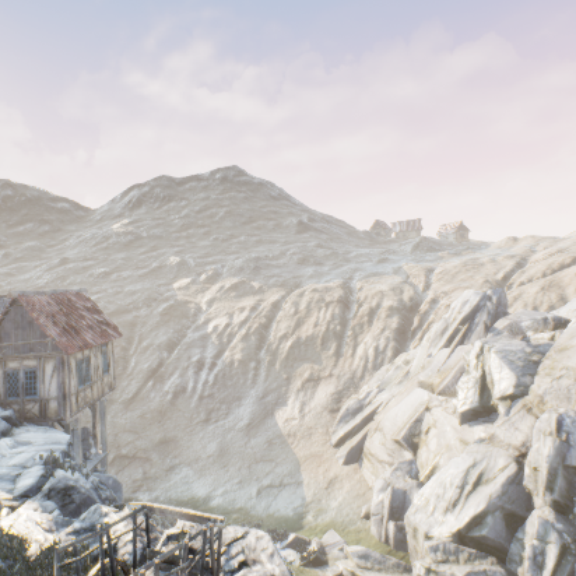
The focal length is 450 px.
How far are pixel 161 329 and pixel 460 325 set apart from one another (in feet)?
120

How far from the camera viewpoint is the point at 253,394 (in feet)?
150

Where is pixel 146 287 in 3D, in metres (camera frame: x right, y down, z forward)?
(-23.51, -0.26, 71.54)

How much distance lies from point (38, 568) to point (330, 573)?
19.2 metres

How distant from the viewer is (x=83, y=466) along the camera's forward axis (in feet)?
50.5

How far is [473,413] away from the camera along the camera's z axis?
94.1 feet

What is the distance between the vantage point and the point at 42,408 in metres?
20.5

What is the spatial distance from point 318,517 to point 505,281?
36.3 meters

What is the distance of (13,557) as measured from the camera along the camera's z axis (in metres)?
9.56

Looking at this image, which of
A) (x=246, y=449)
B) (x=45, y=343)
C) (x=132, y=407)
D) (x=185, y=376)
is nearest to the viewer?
(x=45, y=343)

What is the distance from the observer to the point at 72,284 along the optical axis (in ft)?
243

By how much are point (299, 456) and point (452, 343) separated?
568 inches

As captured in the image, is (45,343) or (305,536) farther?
(305,536)

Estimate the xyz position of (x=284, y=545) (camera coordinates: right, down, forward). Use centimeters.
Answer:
(-49, 1433, 2784)

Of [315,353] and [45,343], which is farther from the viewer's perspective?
[315,353]

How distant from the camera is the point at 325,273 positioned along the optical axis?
74.8m

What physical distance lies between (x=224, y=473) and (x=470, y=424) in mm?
18365

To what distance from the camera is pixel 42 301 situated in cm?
2165

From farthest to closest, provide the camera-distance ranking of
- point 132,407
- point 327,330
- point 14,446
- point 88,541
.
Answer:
point 327,330, point 132,407, point 14,446, point 88,541

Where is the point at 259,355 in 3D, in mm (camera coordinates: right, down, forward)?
(-3566, 7292, 51620)

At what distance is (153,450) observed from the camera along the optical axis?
39.2 meters

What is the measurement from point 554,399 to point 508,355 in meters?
4.30

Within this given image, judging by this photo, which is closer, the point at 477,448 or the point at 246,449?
the point at 477,448
